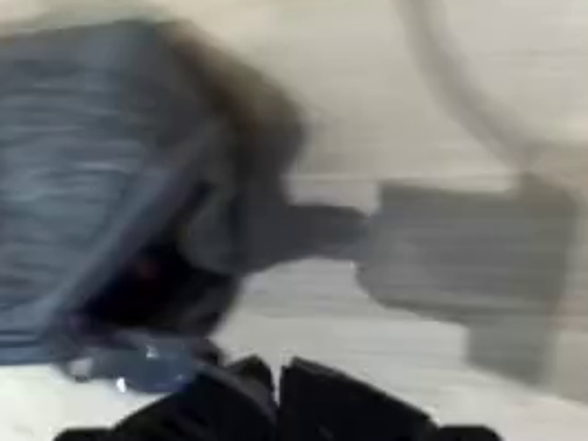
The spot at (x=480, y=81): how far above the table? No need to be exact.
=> approx. 0cm
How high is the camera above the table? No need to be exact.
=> approx. 19cm
